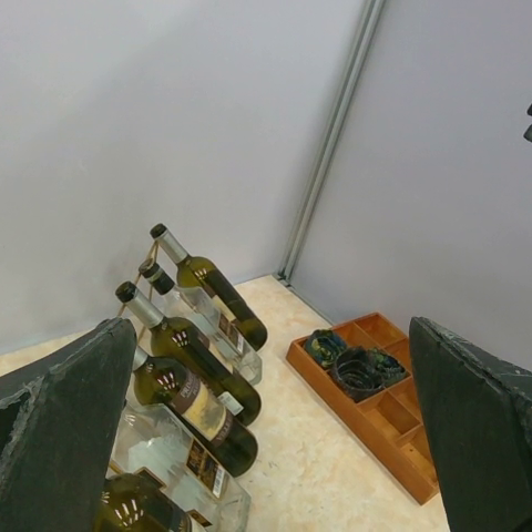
**Question:** Is the gripper currently to the right of the dark green wine bottle at (135, 509), so that it must move left?
**Answer:** Yes.

**Question:** Does the TCP fall short of the dark green wine bottle at (135, 509) after 2 inches along its heading?
**Answer:** No.

